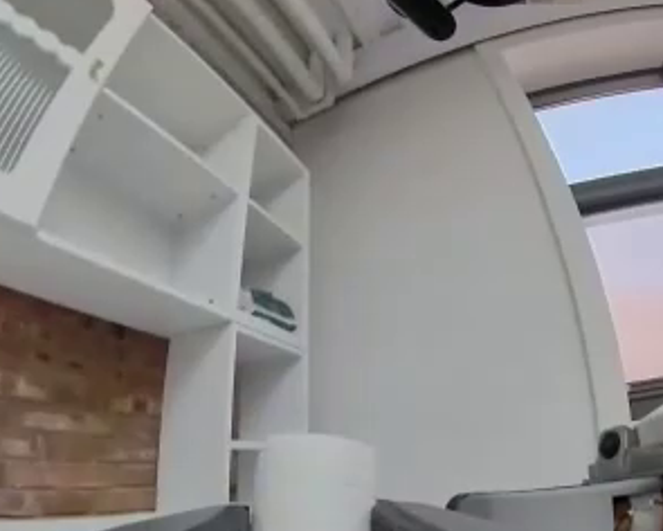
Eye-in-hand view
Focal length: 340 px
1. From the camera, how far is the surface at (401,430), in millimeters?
989mm
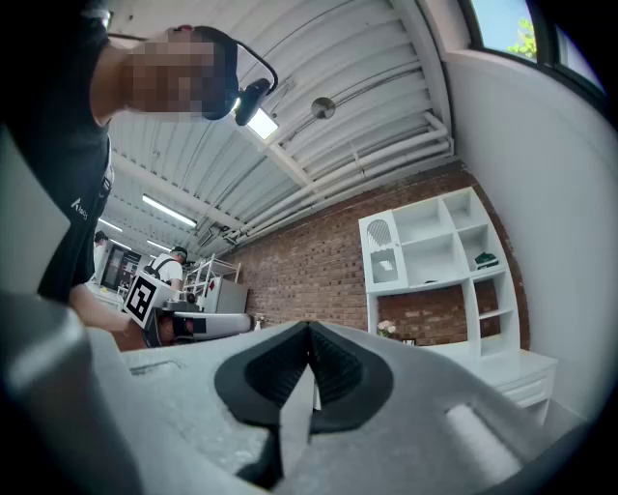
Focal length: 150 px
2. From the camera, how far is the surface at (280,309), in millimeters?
1909mm
